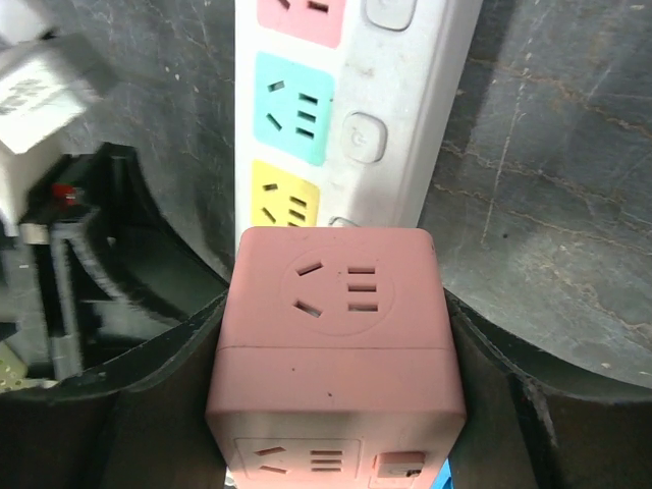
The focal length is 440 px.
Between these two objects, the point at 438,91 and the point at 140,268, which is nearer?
the point at 438,91

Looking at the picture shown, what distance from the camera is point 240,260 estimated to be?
12.5 centimetres

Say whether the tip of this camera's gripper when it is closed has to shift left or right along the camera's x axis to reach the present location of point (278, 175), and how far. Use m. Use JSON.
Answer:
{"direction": "left", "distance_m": 0.023}

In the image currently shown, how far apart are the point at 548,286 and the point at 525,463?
11.2cm

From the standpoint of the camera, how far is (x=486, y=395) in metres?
0.087

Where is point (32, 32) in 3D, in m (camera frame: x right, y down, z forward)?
(-0.100, -0.072, 0.153)

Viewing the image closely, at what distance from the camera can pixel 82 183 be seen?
0.196 m

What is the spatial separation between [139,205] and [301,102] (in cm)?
12.2

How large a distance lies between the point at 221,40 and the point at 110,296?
124 mm

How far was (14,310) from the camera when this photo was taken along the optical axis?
196 mm

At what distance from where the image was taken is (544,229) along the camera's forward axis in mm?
157

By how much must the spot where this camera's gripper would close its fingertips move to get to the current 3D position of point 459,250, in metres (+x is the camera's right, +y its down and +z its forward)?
(0.051, -0.015, 0.031)

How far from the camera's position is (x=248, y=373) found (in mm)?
100

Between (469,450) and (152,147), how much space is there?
0.242m

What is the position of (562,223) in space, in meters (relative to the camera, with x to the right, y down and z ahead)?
(0.084, -0.007, 0.152)

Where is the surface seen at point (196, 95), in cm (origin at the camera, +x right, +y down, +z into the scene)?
(-6.6, -7.6, 22.7)

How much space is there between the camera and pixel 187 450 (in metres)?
0.087

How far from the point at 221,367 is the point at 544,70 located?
0.420 feet

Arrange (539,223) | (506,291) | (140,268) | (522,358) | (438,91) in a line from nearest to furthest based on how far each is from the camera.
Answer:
(522,358)
(438,91)
(539,223)
(506,291)
(140,268)

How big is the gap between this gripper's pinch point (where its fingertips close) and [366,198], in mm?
37

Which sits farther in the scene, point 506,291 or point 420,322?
point 506,291

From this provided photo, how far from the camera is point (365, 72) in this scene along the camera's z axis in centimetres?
13.7

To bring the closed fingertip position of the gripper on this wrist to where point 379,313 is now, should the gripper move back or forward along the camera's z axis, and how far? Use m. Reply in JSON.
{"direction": "back", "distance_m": 0.039}

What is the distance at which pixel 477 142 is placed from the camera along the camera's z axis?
0.513ft

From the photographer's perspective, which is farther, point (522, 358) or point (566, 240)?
point (566, 240)

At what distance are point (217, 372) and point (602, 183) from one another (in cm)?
13.0

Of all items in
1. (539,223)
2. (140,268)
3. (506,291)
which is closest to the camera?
(539,223)
